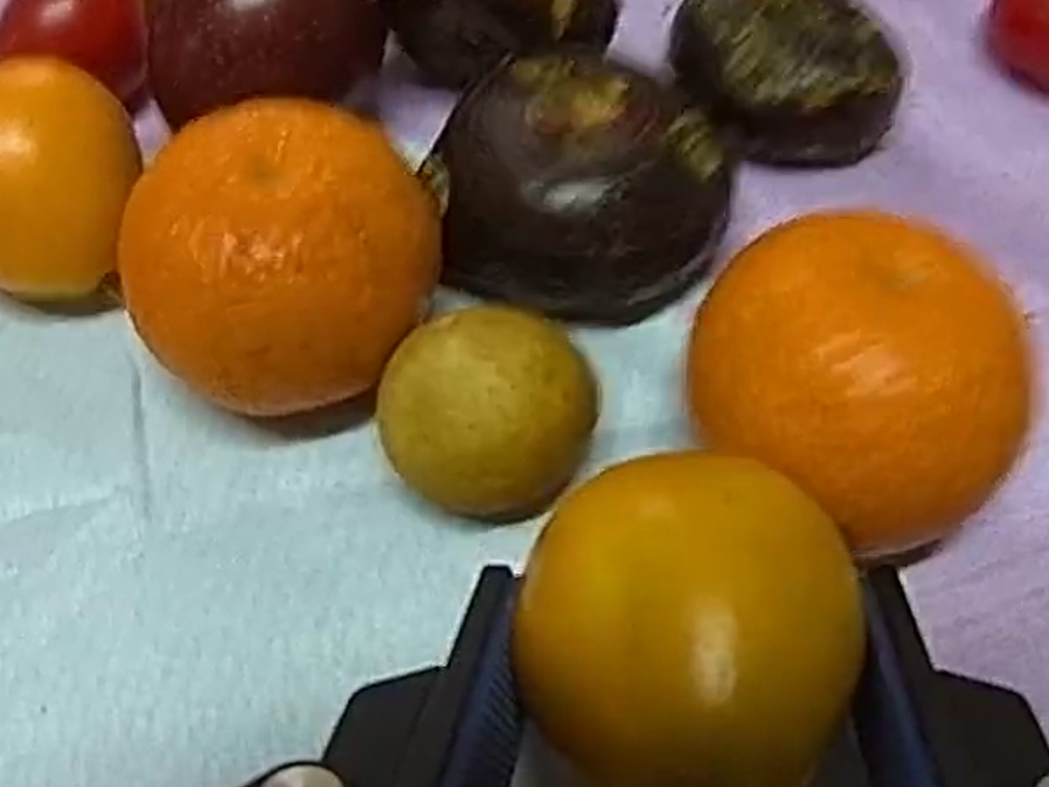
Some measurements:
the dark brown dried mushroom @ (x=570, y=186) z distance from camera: 0.149 meters
